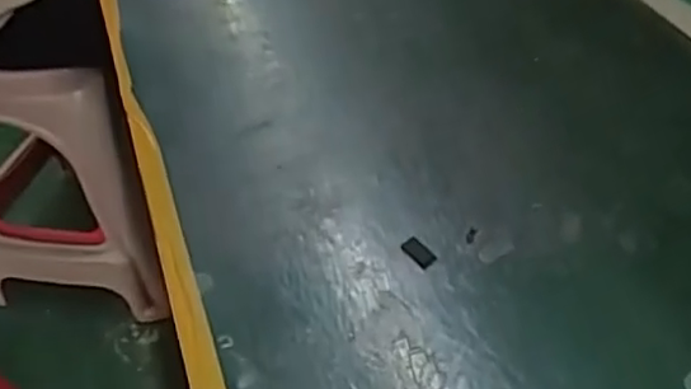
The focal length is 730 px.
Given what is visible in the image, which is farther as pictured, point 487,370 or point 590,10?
point 590,10

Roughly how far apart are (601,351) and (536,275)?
5.6 cm

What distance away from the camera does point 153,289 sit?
1.258m

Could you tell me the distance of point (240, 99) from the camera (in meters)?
0.558

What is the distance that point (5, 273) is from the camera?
4.260 feet

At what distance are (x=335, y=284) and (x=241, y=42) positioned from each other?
0.862 feet

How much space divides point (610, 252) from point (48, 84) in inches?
33.61

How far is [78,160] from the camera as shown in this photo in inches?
44.53

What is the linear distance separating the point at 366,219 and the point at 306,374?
0.340 feet

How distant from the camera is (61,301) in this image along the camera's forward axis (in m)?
1.341

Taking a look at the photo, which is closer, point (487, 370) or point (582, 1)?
point (487, 370)

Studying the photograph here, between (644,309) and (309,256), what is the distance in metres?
0.194

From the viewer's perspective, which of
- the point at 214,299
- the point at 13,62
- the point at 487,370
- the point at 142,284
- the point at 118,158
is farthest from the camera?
the point at 142,284

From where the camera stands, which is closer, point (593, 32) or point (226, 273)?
point (226, 273)

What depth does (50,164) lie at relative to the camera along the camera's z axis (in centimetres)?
156.6

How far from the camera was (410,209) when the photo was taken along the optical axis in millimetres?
455

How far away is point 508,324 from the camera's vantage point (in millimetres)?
388

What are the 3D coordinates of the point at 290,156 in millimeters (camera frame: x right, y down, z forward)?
(-37, -27, 516)

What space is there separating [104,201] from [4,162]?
0.210 m

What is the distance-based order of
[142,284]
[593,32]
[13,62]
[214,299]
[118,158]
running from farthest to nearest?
1. [142,284]
2. [118,158]
3. [13,62]
4. [593,32]
5. [214,299]

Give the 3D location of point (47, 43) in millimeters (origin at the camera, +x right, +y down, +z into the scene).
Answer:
(-384, -199, 1001)

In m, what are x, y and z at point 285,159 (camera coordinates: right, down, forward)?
(-0.040, -0.025, 0.514)

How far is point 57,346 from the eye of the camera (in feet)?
4.472
